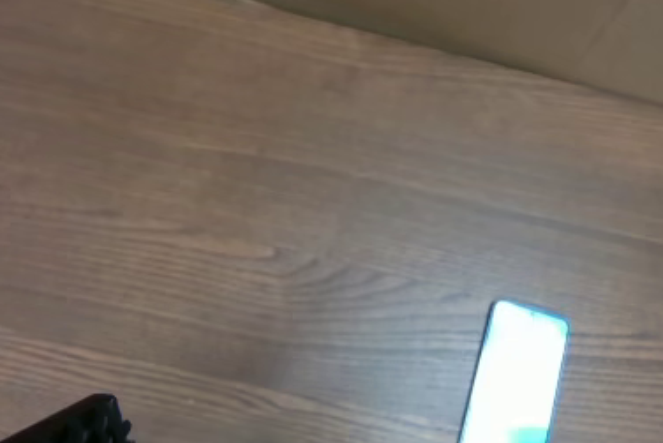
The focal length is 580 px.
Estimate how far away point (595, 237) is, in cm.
57.6
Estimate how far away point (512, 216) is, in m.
0.571
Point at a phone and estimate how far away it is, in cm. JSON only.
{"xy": [508, 413], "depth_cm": 50.4}
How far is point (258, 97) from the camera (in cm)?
57.4
